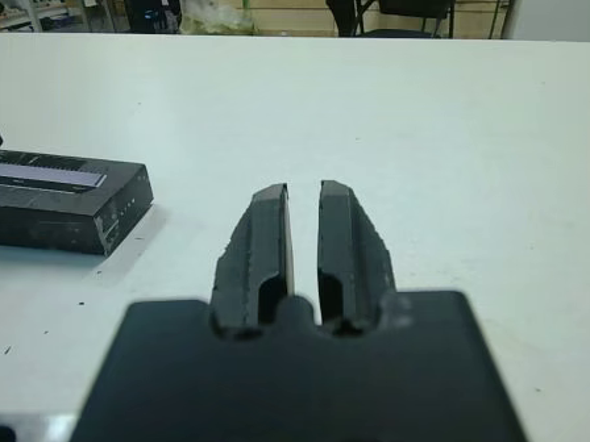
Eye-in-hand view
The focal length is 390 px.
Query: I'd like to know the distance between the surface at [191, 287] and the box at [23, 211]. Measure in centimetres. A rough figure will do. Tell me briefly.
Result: Estimated: 10 centimetres.
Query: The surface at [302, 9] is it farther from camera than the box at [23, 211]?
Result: yep
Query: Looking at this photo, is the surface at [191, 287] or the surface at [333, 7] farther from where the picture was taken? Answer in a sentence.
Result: I'd go with the surface at [333, 7].
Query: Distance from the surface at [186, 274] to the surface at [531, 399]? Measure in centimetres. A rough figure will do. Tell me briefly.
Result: Somewhere around 15 centimetres.
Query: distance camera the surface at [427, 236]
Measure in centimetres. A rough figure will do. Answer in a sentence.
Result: Its depth is about 21 centimetres.
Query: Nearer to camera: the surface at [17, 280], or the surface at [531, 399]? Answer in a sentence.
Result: It looks like the surface at [531, 399] is nearer.
